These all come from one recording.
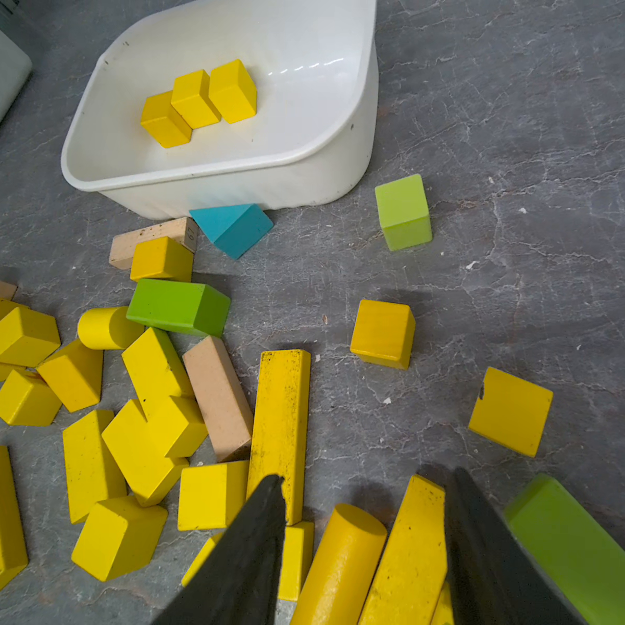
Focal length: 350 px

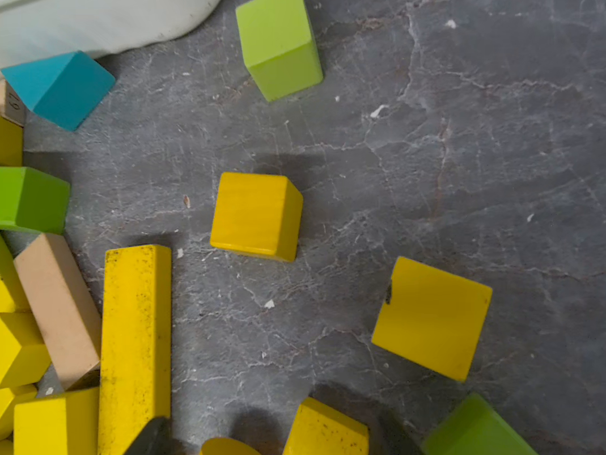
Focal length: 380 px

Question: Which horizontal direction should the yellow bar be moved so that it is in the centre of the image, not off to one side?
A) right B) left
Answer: A

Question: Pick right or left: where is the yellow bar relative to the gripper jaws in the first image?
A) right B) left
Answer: A

